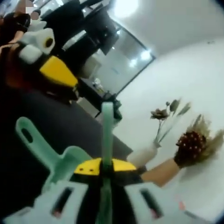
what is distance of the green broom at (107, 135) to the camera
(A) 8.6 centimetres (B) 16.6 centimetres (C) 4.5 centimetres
A

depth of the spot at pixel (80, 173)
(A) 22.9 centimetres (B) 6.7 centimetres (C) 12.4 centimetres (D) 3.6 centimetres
B

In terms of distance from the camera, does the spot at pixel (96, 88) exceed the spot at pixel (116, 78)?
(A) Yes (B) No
B

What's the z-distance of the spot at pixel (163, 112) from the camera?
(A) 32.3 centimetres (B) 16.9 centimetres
A

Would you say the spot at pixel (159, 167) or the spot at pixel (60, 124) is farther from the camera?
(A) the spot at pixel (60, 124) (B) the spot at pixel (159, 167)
B

